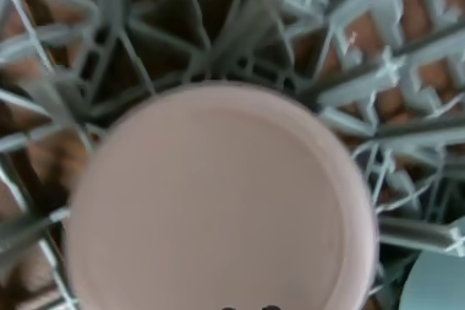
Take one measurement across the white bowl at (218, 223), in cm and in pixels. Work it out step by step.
Actual size ≈ 10.7 cm
Edges: (66, 255), (369, 202)
Size in the image = √((369 - 66)² + (255 - 202)²) = 308 px
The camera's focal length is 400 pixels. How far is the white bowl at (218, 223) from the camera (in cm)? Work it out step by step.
Depth = focal length · actual size / size in the image = 400 · 10.7 / 308 = 13.9 cm
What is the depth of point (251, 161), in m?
0.14
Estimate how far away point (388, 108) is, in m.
0.24
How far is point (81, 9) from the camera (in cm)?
18.9
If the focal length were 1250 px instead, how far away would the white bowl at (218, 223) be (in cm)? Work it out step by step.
Depth = focal length · actual size / size in the image = 1250 · 10.7 / 308 = 43.4 cm
